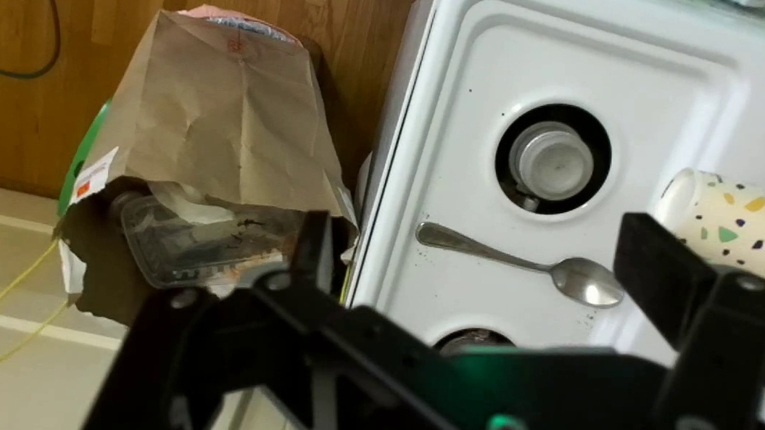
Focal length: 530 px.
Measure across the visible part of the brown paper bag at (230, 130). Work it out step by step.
Actual size ≈ 34.6 cm
Edges: (70, 200), (318, 92)
Size in the image = √((318 - 70)² + (200 - 92)²) = 270 px
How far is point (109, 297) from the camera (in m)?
0.558
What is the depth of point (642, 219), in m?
0.147
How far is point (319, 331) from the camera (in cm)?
9.2
